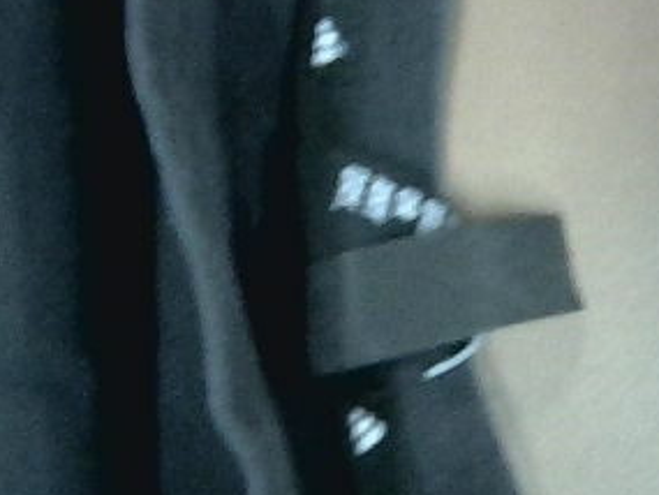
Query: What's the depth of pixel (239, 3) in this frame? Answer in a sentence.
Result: The camera is 17.4 centimeters from pixel (239, 3).
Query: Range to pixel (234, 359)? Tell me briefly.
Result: 15.0 centimeters or so.
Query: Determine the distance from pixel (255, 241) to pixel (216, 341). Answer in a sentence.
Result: My estimate is 2.2 centimeters.
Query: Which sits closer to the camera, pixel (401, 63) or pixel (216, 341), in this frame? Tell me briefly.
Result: Going with pixel (216, 341).
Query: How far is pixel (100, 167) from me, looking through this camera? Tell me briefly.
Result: 16.4 centimeters, roughly.
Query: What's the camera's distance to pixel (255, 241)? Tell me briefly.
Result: Roughly 16.8 centimeters from the viewpoint.
